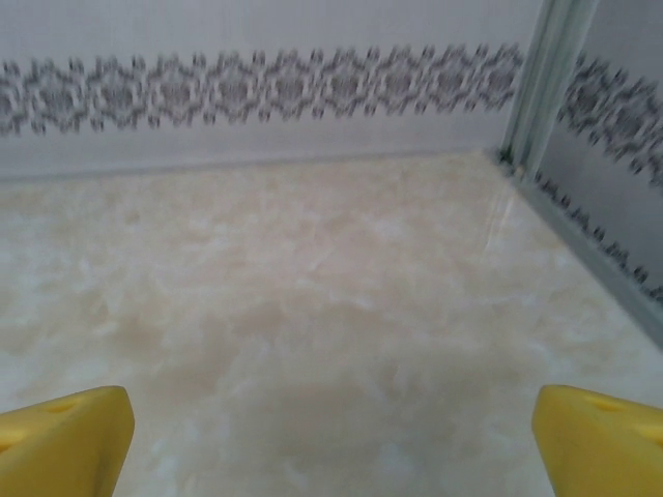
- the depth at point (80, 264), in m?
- 0.322 m
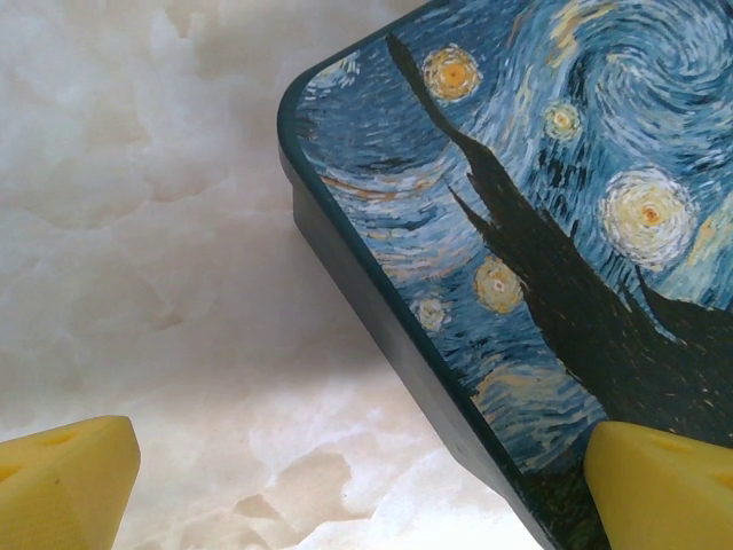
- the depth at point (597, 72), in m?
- 0.103 m
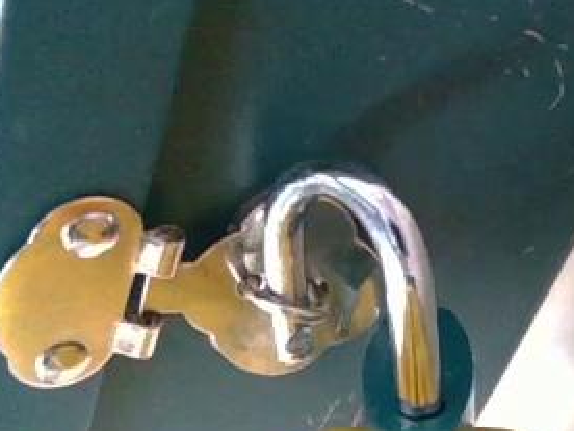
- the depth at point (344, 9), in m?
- 0.074 m
